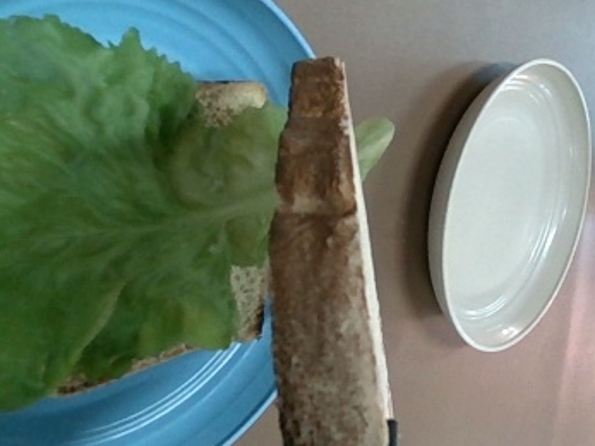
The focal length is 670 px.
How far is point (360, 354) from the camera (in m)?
0.116
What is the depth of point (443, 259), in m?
0.391
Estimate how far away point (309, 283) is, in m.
0.115
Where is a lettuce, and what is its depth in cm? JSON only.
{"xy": [64, 203], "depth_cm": 20.3}
